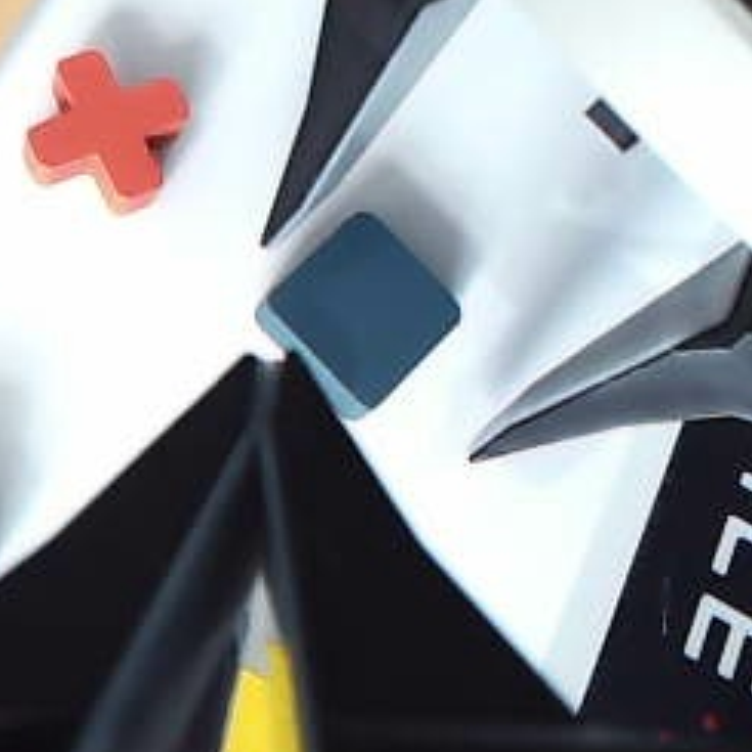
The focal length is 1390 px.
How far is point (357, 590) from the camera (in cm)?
8.0
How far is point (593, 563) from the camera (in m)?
0.367
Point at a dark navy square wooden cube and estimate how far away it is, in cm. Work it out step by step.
Position in the image: (360, 308)
Edges: (306, 262), (413, 368)
Apparent span = √((413 − 306)² + (368 − 262)²) = 151 px
Physical span ≈ 3.6 cm
Distance = focal length × physical span / apparent span = 1390 × 3.6 / 151 = 33.1 cm
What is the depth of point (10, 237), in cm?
32.0
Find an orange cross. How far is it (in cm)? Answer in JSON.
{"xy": [108, 136], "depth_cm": 32.1}
